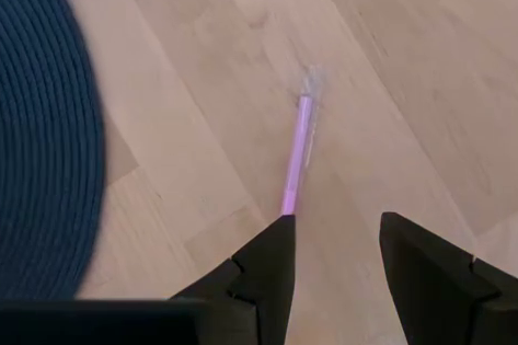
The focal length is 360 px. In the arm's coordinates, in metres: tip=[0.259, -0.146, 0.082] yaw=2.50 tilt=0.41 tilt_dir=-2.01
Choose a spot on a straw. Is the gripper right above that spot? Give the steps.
Straw: at (296, 156)
Where the gripper would land: (334, 208)
Offset right in the image ~ -0.020 m
Offset up in the image ~ 0.027 m
Image right, in the arm's axes = (cos(yaw), sin(yaw)) = (cos(2.50), sin(2.50)) = (-0.801, 0.598)
Image up, in the arm's axes = (-sin(yaw), cos(yaw)) = (-0.598, -0.801)
Move = offset right * image right + offset up * image up = -0.020 * (-0.801, 0.598) + 0.027 * (-0.598, -0.801) = (0.000, -0.034) m
New position = tip + move = (0.259, -0.146) + (0.000, -0.034) = (0.259, -0.180) m
Length of the move = sqrt(0.000**2 + (-0.034)**2) = 0.034 m
Lined up (within 0.02 m)? 0.034 >= 0.02, so no
